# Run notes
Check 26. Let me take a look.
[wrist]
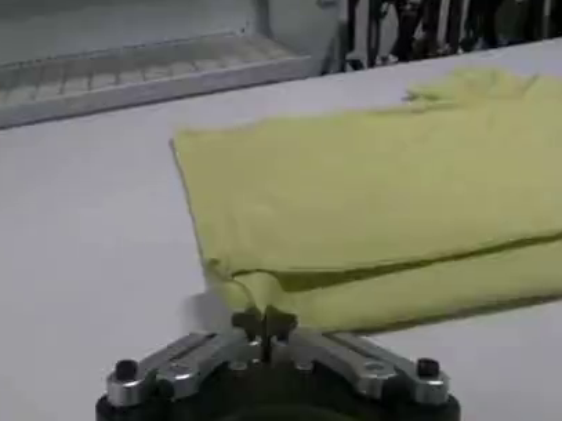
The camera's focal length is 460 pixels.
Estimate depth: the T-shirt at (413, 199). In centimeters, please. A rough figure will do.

It's about 35 cm away.

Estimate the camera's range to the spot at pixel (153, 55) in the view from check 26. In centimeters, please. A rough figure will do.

It's roughly 112 cm from the lens.

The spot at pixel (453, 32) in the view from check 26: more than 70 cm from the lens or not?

Yes

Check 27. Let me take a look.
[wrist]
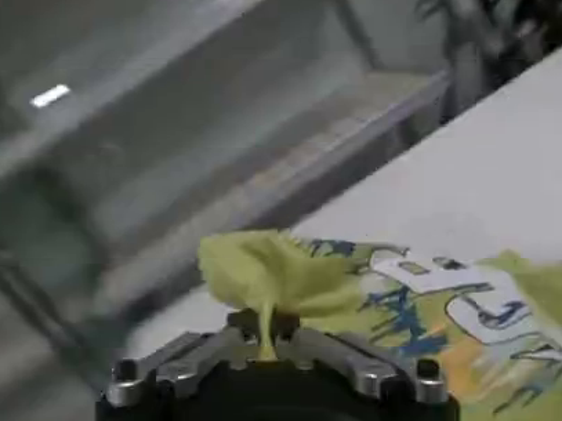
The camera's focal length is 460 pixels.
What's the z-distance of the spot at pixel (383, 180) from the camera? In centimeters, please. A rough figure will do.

Somewhere near 61 cm.

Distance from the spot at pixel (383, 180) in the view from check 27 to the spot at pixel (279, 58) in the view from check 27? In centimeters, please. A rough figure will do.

Around 77 cm.

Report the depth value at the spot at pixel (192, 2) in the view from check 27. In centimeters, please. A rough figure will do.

Looks like 119 cm.

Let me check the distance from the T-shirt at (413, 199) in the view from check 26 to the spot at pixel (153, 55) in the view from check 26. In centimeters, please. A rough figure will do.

95 cm

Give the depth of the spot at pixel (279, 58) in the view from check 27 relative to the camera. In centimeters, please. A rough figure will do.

That's 127 cm.

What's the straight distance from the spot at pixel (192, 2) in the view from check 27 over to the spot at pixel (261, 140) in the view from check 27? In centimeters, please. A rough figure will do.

My estimate is 41 cm.

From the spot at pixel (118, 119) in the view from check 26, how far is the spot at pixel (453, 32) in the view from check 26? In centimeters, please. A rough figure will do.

Straight line: 107 cm.

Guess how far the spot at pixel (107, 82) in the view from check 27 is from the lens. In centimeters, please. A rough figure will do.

84 cm, roughly.

